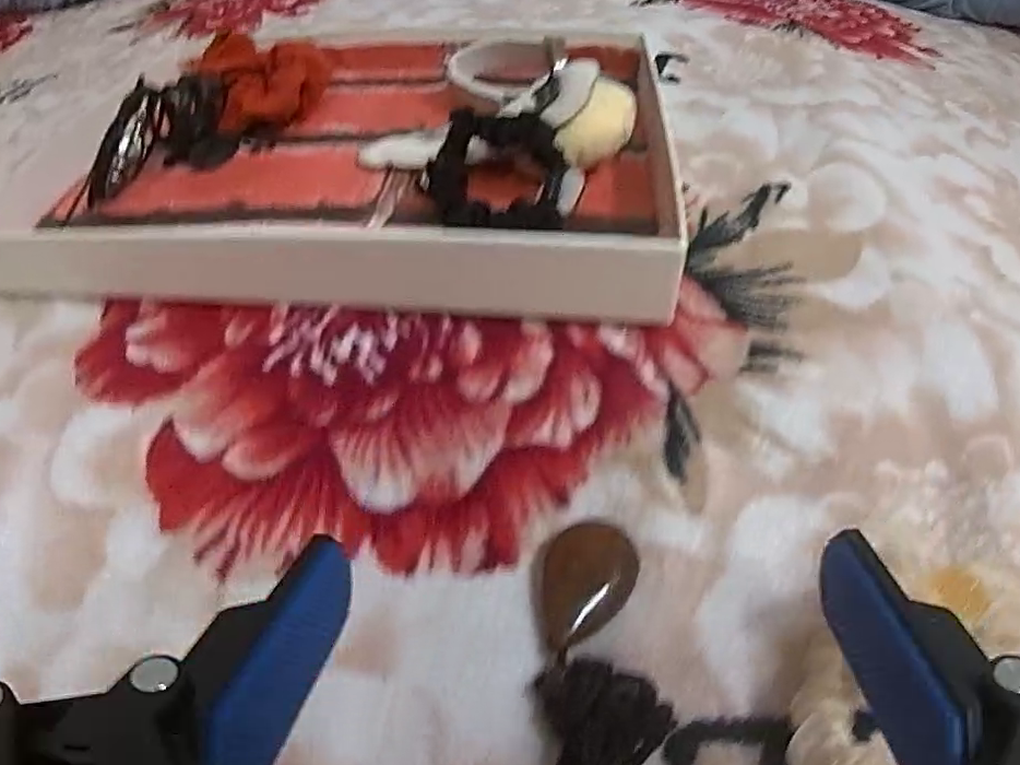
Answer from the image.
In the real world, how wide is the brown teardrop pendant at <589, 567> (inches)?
About 1.2 in, judging by the image.
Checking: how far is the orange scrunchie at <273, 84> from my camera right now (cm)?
32.2 cm.
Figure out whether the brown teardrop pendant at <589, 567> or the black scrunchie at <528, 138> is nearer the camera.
The brown teardrop pendant is in front.
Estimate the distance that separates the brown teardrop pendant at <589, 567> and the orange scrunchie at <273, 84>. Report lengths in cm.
Close to 30.6 cm.
